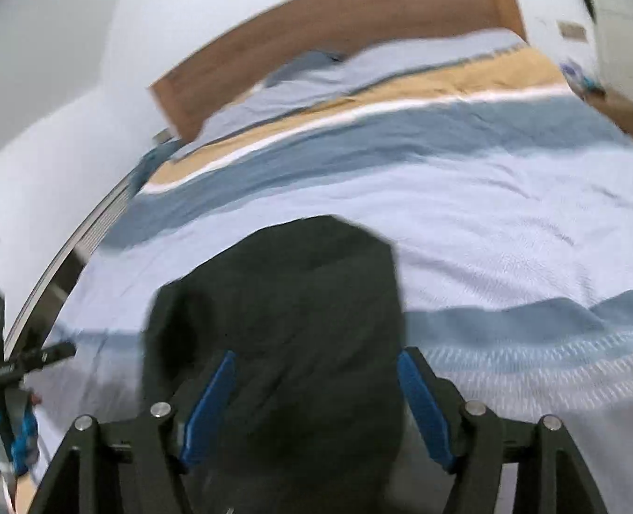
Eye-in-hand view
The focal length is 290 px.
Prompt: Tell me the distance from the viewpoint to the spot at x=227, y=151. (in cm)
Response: 94.7cm

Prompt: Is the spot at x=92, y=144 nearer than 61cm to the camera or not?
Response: No

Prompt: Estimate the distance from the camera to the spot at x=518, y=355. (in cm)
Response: 17.8cm

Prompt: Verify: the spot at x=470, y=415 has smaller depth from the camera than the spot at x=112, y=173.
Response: Yes

